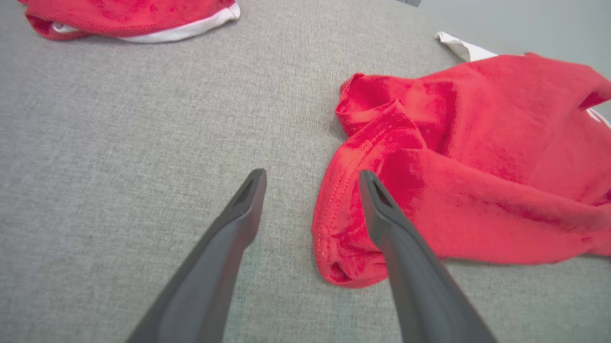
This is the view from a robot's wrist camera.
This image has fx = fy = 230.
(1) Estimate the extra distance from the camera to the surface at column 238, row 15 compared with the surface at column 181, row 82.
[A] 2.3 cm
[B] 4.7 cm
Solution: B
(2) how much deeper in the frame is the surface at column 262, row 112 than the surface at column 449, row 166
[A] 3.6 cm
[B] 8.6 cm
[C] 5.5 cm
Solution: A
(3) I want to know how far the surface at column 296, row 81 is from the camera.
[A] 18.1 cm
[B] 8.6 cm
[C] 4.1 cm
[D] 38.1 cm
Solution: A
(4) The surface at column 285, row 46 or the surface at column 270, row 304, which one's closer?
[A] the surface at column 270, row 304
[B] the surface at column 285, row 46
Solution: A
